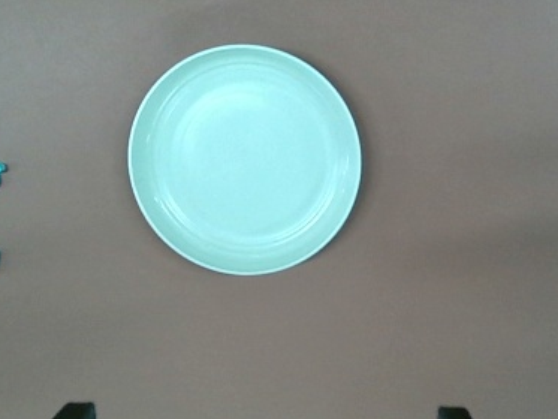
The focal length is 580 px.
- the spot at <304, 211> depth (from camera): 0.523 metres
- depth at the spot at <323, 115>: 0.498 metres
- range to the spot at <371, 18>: 0.483 metres
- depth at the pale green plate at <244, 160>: 0.517 metres
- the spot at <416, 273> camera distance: 0.532 metres
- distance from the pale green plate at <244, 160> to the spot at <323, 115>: 0.081 metres
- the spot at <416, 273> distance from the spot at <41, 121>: 0.366 metres
